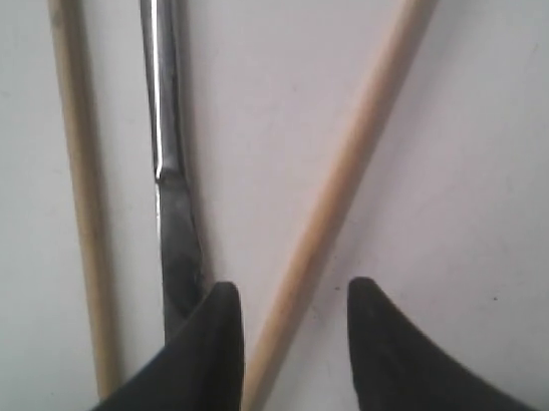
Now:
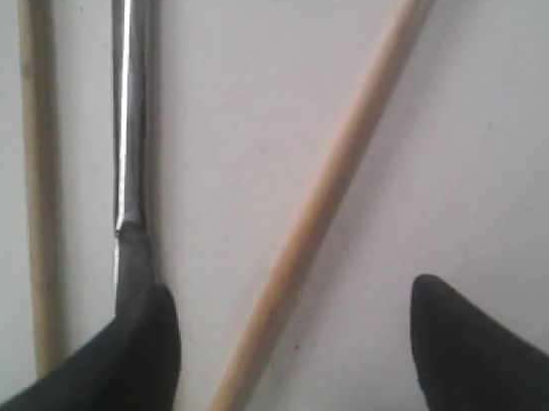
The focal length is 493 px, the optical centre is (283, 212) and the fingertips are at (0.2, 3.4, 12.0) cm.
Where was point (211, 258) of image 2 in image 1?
[249, 204]
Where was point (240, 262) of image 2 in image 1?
[278, 207]
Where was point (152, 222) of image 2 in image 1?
[189, 167]
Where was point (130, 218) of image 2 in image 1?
[169, 165]
